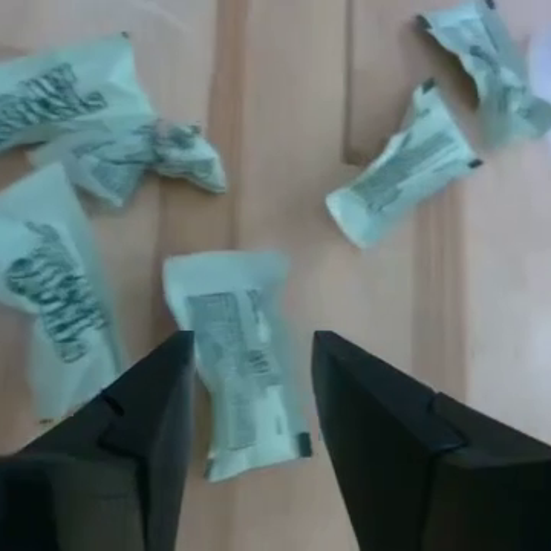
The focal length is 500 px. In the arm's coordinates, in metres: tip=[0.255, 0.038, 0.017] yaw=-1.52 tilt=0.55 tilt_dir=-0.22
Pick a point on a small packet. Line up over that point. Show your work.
Small packet: at (225, 285)
Where the gripper would land: (238, 358)
Error right in the picture ≈ -0.003 m
Error up in the picture ≈ 0.020 m
Picture right, in the arm's axes = (cos(yaw), sin(yaw)) = (cos(-1.52), sin(-1.52)) = (0.051, -0.999)
Picture up, in the arm's axes = (-sin(yaw), cos(yaw)) = (0.999, 0.051)
Move = error right · picture right + error up · picture up = -0.003 · (0.051, -0.999) + 0.020 · (0.999, 0.051) = (0.020, 0.004) m
Goal = tip + move = (0.255, 0.038) + (0.020, 0.004) = (0.275, 0.042) m
Distance to move = √(0.020² + 0.004²) = 0.02040 m
Lined up already (within 0.02 m)? 0.02040 ≥ 0.02, so no
